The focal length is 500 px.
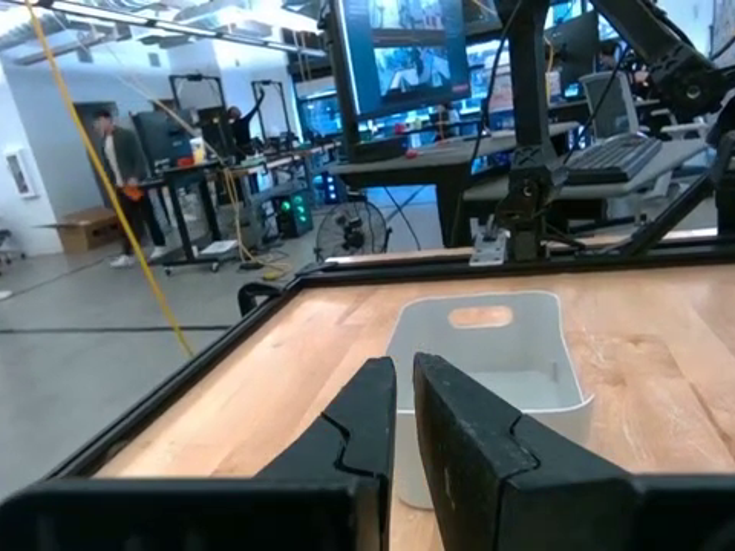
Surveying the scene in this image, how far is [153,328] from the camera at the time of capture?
333.9cm

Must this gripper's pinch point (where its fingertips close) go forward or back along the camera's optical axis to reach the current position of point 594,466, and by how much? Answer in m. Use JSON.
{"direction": "back", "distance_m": 0.050}

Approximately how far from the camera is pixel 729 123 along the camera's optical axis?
566mm

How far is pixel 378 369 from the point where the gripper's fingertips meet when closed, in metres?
0.01

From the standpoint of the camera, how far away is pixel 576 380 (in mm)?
343

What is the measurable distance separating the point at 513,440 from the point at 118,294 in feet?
15.78

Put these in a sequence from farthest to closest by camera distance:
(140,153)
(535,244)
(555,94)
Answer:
(140,153)
(555,94)
(535,244)

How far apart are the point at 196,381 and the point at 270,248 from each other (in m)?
4.54

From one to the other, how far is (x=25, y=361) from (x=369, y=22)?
3.12 m

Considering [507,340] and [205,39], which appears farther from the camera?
[205,39]

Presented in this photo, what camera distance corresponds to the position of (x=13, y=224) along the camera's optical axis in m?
5.82

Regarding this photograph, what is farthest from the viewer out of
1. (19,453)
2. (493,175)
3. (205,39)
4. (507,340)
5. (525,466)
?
(205,39)

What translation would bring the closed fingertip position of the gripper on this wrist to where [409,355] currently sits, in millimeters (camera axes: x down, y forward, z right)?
(53, 345, 31)

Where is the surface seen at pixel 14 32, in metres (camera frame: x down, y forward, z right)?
(-2.574, 5.125, -3.744)

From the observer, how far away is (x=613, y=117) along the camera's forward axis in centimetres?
278.2

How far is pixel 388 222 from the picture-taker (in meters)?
3.66

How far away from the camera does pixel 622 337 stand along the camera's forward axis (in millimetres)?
516

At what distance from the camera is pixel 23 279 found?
524.8cm

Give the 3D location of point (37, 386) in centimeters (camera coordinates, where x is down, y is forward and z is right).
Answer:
(62.6, 271.0, -185.9)

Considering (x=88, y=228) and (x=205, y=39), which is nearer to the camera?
(x=205, y=39)

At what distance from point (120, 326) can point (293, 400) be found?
343.4 cm

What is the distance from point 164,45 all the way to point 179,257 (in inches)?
91.20

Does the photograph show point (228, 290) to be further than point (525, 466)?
Yes

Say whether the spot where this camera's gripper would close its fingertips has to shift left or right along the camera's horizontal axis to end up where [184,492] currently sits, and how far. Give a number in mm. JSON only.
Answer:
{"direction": "left", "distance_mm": 20}

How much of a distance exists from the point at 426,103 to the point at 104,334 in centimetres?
287.3

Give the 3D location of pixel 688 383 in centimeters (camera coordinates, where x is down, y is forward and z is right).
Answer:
(9.1, 42.0, 27.0)

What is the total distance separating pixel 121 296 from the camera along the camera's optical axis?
4250mm
